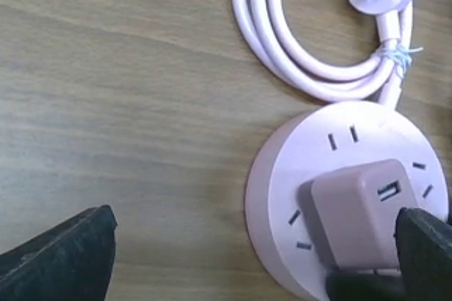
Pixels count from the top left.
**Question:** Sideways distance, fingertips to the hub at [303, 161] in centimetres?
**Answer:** 1.8 cm to the right.

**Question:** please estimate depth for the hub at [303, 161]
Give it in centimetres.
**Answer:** 25.1 cm.

